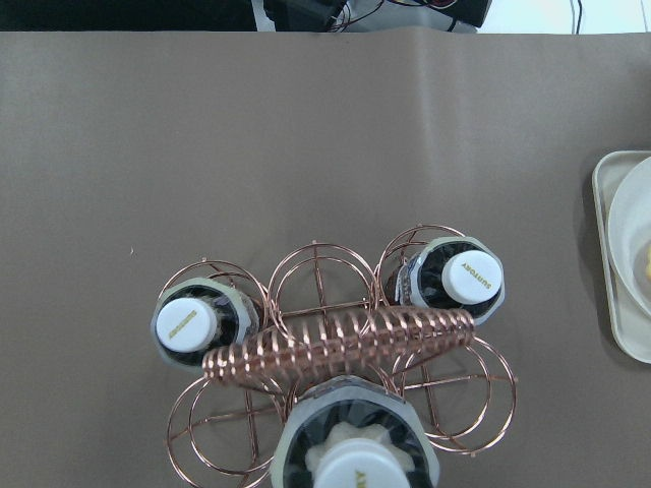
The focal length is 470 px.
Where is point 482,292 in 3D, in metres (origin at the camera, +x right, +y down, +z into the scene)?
(0.119, 0.035, 0.358)

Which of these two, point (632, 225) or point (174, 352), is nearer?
point (174, 352)

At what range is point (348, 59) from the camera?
2.077ft

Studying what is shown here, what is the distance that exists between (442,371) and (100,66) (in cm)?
58.4

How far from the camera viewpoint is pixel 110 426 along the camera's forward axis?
21.26 inches

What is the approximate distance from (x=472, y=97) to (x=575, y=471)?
1.562ft

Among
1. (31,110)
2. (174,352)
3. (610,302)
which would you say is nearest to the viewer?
(174,352)

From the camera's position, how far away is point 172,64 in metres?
0.624

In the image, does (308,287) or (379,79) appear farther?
(379,79)

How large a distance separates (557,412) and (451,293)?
0.308 metres

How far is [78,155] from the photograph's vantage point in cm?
59.7

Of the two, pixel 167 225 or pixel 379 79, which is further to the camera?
pixel 379 79

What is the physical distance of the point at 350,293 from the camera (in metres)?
0.576

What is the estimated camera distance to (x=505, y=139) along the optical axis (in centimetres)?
61.6

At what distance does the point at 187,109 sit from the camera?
0.613m

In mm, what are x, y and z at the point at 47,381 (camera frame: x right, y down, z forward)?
(-323, 157, 546)

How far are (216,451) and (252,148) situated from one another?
0.367 metres

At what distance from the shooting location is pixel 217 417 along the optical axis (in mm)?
544

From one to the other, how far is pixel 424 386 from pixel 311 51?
1.490 ft

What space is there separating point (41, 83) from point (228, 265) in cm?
34.6

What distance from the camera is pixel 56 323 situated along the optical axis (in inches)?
22.00

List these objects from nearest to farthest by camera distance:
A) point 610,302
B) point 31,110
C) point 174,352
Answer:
point 174,352 < point 610,302 < point 31,110

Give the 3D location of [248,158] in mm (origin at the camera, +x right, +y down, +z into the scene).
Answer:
(-99, -113, 604)
